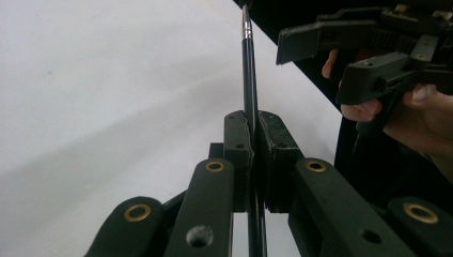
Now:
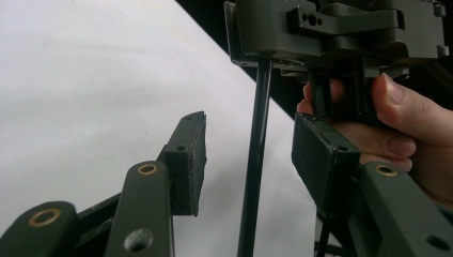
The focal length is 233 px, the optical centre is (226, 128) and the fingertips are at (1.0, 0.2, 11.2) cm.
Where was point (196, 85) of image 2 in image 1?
[224, 55]
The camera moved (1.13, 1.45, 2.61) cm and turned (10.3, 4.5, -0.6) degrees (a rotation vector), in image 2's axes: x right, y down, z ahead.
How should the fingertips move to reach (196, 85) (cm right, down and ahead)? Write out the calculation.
Same point in image 1: (224, 55)
Lens distortion: small
Corrected for the turn = (224, 55) rotated by (-10.3, -4.5, 0.6) degrees = (207, 99)
Shift in y = 99 − 85 = 14 px
Pixels from centre = 99 − 128 = -29 px
Depth = (focal length × move down − pixels from centre × move ahead) / shift = (233 × 1.45 − (-29) × 2.61) / 14 = (337.85 − (-75.69)) / 14 = 413.54 / 14 = 29.5 cm
Right of the camera = (x − centre x) × depth / focal length = (196 − 226) × 29.5 / 233 = -3.8 cm
Down from the camera = (y − centre y) × depth / focal length = (85 − 128) × 29.5 / 233 = -5.4 cm
From the fingertips = (right, down, depth) − fingertips = (-3.8, -5.4, 29.5) − (1.0, 0.2, 11.2) = (-4.8, -5.6, 18.3) cm
Between the fingers? no
